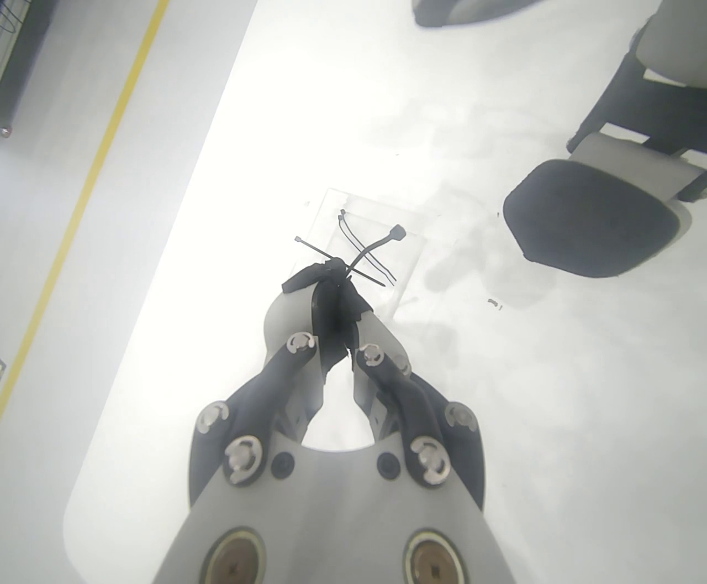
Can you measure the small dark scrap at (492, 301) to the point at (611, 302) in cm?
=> Just about 7.7 centimeters.
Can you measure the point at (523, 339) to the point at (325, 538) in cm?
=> Just about 21.2 centimeters.
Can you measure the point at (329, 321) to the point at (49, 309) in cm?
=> Just about 159.1 centimeters.
